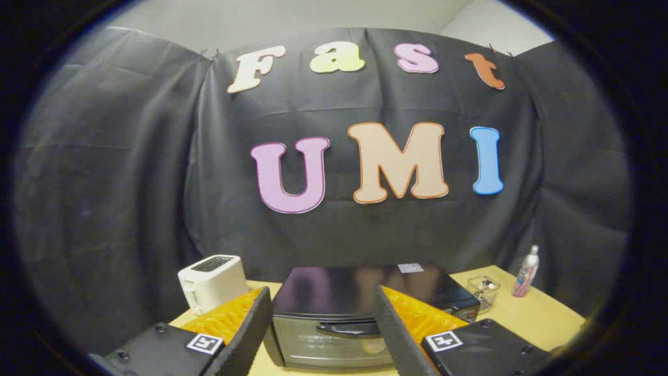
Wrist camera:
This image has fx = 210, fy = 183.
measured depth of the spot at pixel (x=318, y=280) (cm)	36.9
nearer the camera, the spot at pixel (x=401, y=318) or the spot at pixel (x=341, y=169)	spot at pixel (x=401, y=318)
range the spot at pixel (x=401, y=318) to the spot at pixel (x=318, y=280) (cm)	31.3
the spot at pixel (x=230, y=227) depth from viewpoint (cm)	78.4
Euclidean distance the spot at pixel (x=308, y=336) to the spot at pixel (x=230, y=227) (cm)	68.6
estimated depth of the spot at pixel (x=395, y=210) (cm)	72.7
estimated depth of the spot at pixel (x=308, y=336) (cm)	22.3
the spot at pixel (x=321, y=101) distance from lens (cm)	77.2
